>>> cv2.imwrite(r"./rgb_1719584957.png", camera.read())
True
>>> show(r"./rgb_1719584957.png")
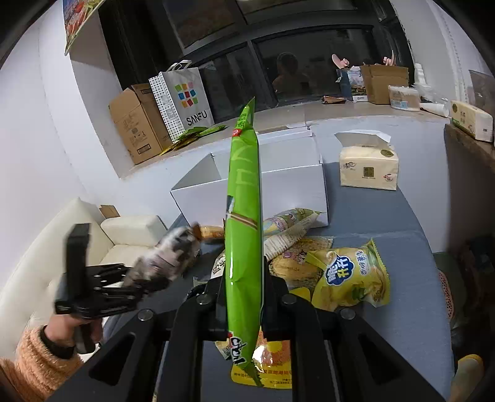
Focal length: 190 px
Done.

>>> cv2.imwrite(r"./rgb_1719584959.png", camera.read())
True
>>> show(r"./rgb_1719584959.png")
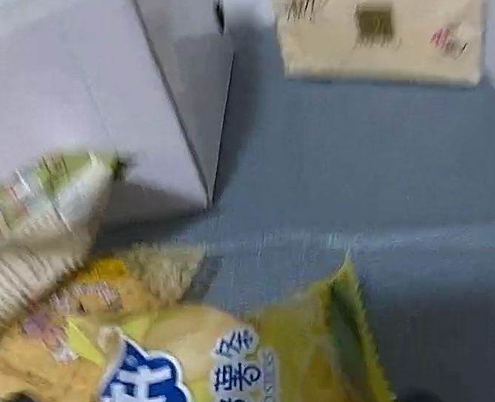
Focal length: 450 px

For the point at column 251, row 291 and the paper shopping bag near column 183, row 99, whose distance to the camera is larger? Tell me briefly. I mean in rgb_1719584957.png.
Farther: the paper shopping bag near column 183, row 99
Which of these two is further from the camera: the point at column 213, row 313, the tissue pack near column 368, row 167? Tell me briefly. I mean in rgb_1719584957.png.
The tissue pack near column 368, row 167 lies farther out.
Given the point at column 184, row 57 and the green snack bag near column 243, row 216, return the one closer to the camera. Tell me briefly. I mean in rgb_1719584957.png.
Should be the green snack bag near column 243, row 216.
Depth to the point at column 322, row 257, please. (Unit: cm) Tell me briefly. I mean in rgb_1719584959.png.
18.7 centimetres or so.
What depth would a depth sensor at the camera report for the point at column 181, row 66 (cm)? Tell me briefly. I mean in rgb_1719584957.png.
Roughly 74.4 centimetres from the viewpoint.
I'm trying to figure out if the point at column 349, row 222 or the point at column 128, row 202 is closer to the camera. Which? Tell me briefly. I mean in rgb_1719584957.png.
Going with the point at column 349, row 222.
